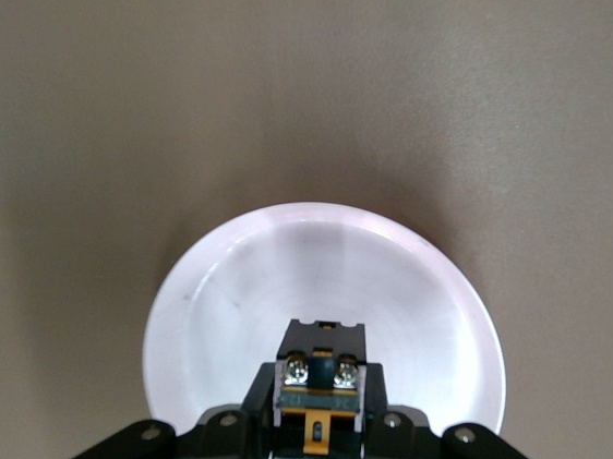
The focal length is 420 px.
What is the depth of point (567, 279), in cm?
20.6
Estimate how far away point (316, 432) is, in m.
0.131
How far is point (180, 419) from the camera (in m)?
0.233
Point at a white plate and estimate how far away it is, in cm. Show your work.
Pixel: (311, 262)
Endpoints: (150, 317), (490, 319)
Apparent size = √((490 - 150)² + (319 - 317)²) = 340 px
Real size ≈ 17.3 cm
Distance = focal length · real size / apparent size = 420 · 17.3 / 340 = 21.4 cm
